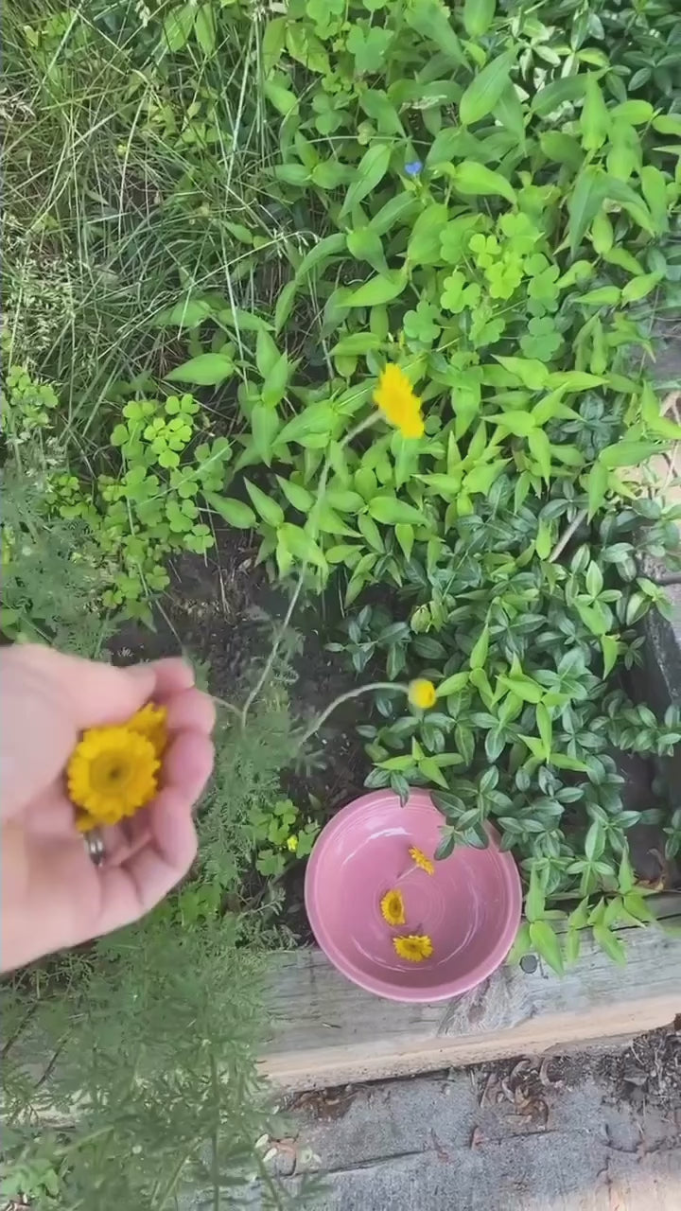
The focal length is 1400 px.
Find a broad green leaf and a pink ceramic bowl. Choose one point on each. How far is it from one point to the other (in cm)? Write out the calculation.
Broad green leaf: pixel (584, 203), depth ≈ 83.6 cm
Pink ceramic bowl: pixel (429, 900), depth ≈ 90.5 cm
Difference in the image plane ≈ 44.0 cm
Depth difference = 90.5 - 83.6 = 6.9 cm
Total distance = √(difference in the image plane² + depth difference²) = √(44.0² + 6.9²) = 44.5 cm
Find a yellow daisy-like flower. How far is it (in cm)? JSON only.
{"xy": [112, 775], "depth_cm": 61.9}
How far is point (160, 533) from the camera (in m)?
0.946
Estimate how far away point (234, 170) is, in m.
0.982
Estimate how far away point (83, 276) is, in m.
1.017
